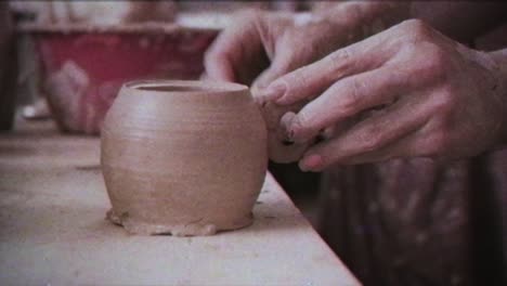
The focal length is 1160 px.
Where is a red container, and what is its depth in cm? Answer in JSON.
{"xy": [111, 65], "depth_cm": 180.2}
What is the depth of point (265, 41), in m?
1.495
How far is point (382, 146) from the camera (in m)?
1.204
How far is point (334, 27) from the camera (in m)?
1.532
